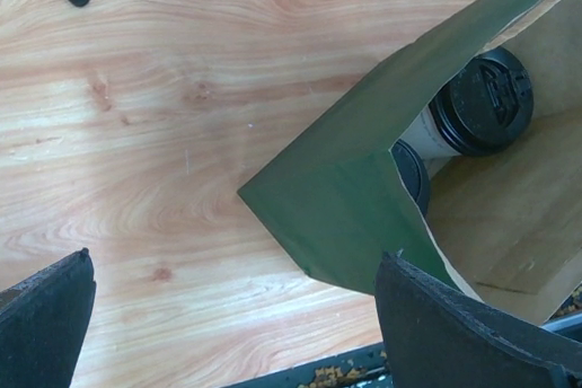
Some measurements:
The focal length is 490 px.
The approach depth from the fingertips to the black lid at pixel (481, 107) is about 0.206 m.
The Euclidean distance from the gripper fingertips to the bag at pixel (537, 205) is 0.229 m.
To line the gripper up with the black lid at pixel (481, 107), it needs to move 0.182 m right.
